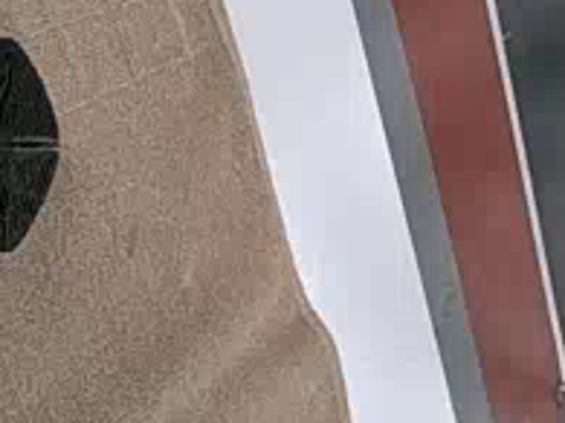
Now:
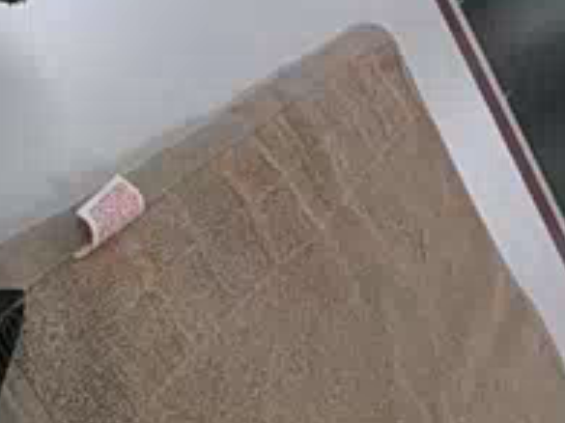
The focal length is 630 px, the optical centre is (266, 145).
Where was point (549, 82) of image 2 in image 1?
[555, 33]
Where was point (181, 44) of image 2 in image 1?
out of view
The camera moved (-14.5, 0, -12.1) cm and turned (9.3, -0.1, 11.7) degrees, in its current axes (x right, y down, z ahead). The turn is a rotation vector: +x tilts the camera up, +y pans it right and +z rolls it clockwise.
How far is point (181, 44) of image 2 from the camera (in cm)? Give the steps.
Match in image 1: out of view, so can't triangulate
Depth by eye ~ 31.9 cm
